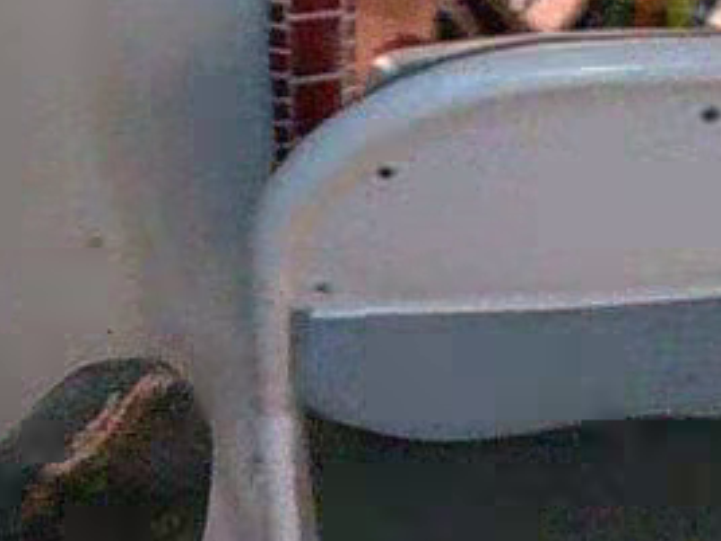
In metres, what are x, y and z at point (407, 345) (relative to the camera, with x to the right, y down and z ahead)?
(0.029, 0.045, 0.639)

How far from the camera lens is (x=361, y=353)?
2.101 feet

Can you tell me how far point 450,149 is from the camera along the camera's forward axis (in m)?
0.50

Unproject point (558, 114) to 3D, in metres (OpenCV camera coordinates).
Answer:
(0.089, -0.069, 0.488)

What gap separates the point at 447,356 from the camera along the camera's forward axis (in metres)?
0.66

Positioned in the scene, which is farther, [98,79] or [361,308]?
[98,79]

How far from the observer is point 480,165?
0.51 m

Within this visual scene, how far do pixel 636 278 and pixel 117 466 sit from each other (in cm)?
53.8

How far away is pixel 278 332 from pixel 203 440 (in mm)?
498

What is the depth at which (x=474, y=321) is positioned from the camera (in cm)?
62.2

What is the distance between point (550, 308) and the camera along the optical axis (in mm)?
598

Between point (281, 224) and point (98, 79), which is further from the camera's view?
point (98, 79)

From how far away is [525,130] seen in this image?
1.617 ft

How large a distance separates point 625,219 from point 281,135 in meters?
0.43

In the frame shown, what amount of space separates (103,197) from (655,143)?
1.711 feet

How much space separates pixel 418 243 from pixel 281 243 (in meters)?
0.07

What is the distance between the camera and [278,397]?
0.65m

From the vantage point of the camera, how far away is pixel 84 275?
91.9cm

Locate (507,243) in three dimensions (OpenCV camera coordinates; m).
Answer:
(0.076, -0.013, 0.557)

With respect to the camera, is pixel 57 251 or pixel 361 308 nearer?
pixel 361 308

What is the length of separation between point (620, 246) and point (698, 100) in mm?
101
